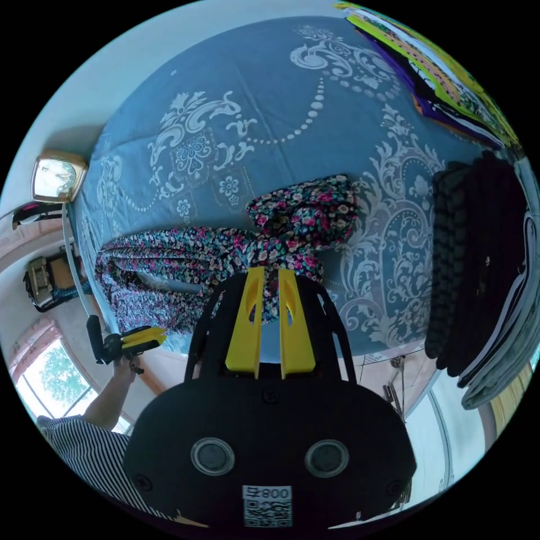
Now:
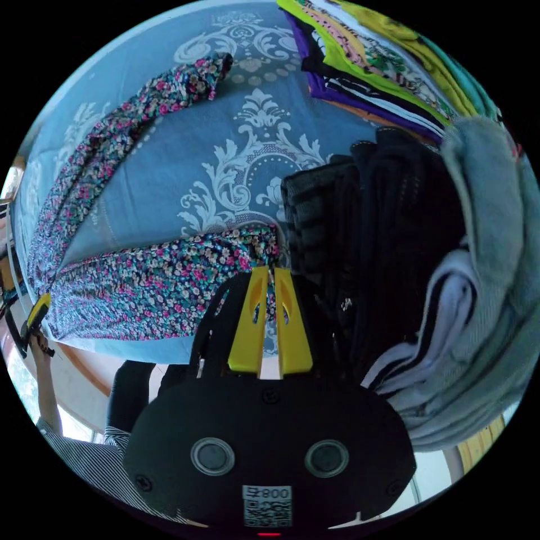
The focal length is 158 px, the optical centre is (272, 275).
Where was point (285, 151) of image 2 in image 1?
[420, 155]
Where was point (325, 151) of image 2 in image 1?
[440, 157]
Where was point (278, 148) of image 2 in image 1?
[416, 153]
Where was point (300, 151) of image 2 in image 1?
[427, 156]
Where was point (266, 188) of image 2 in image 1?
[414, 183]
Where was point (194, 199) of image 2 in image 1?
[364, 186]
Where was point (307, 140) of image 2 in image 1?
[429, 148]
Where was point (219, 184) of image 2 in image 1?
[383, 176]
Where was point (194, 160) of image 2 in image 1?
[360, 153]
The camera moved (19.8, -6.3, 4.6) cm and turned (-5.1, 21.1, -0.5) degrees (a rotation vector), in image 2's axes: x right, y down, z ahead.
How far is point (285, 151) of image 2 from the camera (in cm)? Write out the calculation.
Same point in image 1: (420, 155)
Lens distortion: too large to triangulate
Estimated depth ≈ 19.7 cm
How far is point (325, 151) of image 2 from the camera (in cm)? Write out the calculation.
Same point in image 1: (440, 157)
Lens distortion: too large to triangulate
Estimated depth ≈ 20.1 cm
